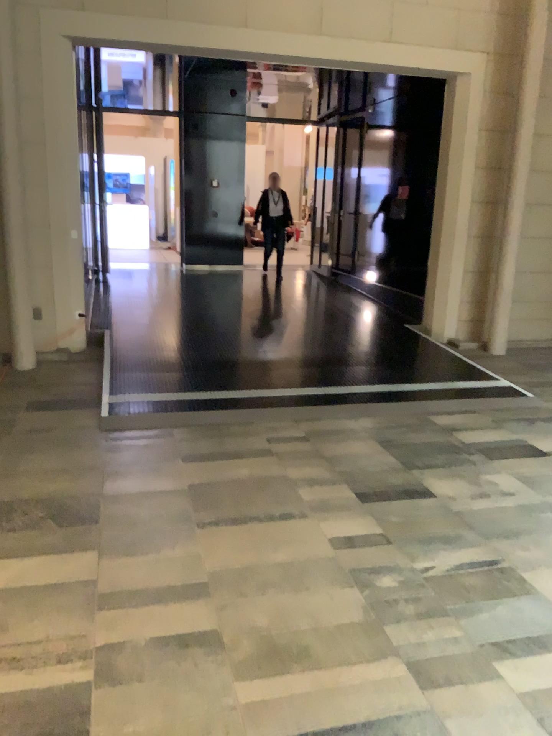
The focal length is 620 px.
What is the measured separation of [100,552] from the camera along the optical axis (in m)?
2.77

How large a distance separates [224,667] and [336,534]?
1.02 metres

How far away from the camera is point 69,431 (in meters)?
4.21

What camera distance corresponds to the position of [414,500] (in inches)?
133

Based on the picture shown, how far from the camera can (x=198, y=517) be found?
312 centimetres

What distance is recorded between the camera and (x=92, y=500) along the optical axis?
3.25 meters

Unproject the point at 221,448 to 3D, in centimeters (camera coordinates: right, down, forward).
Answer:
(-36, 54, 402)

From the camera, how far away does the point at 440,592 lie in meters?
2.57

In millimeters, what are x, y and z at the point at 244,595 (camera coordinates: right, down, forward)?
(-134, 936, 2510)

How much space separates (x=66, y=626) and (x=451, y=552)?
5.60 feet

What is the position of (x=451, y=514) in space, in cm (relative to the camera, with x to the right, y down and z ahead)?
(92, 78, 323)

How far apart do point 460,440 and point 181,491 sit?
6.67 ft

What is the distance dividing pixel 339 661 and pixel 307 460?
70.1 inches

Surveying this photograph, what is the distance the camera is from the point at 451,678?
82.6 inches

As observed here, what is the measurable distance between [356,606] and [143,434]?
7.21 ft

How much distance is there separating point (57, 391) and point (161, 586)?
9.35ft

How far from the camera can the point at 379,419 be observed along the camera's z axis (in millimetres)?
4672

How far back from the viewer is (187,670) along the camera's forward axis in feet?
6.90
